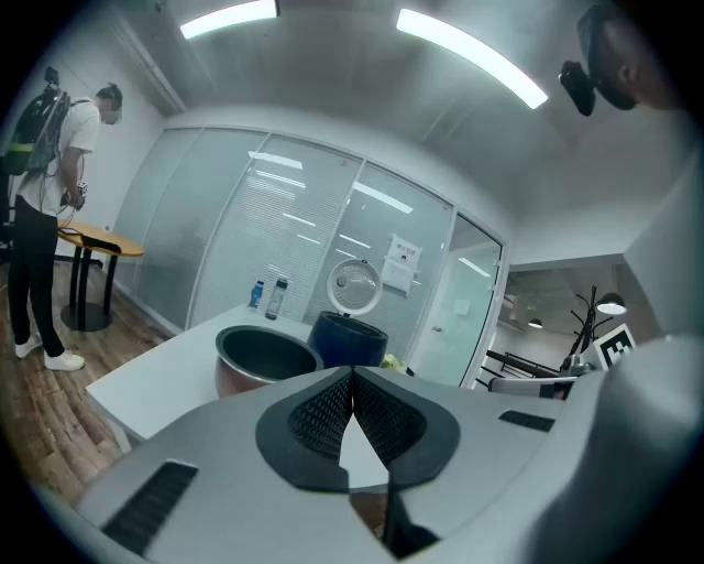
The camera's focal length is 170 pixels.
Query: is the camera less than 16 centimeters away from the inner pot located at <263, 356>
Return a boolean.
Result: False
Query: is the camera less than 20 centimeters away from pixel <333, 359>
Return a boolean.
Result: False
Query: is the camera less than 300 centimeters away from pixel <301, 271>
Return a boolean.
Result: True
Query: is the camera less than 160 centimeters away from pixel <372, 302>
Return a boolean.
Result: True
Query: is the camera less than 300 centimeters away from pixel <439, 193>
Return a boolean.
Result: True
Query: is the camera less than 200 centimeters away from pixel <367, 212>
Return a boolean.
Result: True
